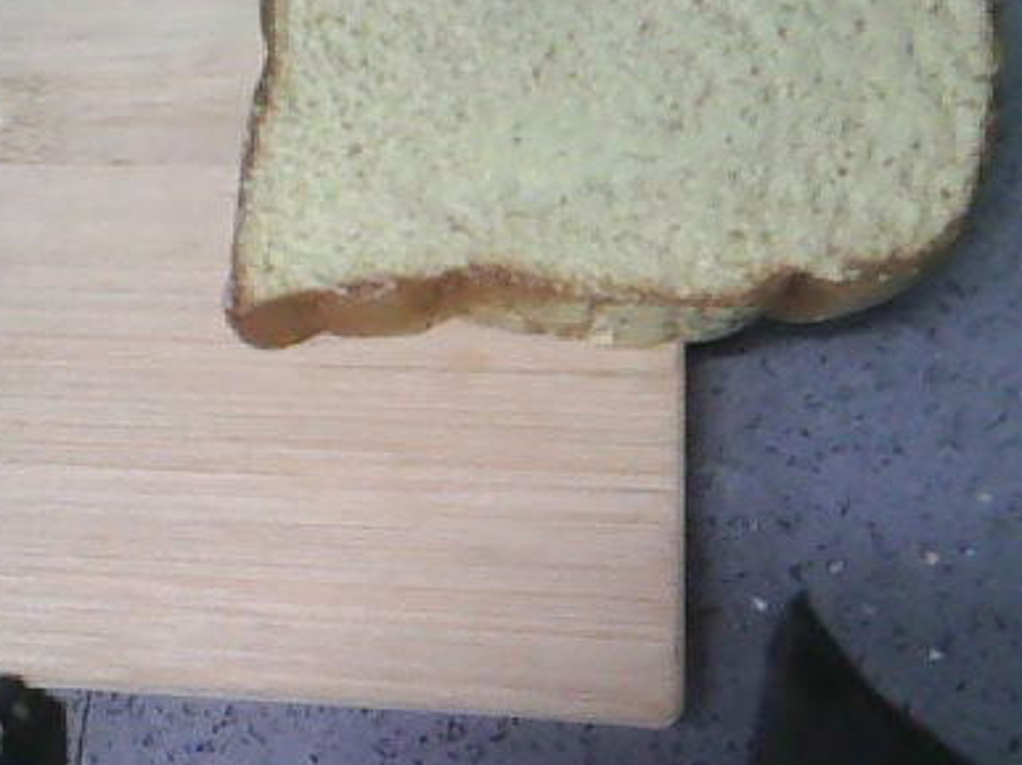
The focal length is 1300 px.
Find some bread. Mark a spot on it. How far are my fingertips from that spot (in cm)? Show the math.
Where the fingertips would meet: pixel (409, 761), depth ≈ 11.7 cm
Bread: pixel (628, 78), depth ≈ 24.9 cm
Forward = object depth - fingertip depth = 24.9 - 11.7 = 13.2 cm
Right of the fingertips ≈ 4.5 cm
Down from the fingertips ≈ -9.4 cm
Total distance = sqrt(forward^2 + right^2 + down^2) = sqrt(13.2^2 + 4.5^2 + (-9.4)^2) = 16.8 cm
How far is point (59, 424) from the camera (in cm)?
26.3
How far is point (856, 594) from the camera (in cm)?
24.3
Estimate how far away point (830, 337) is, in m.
0.261
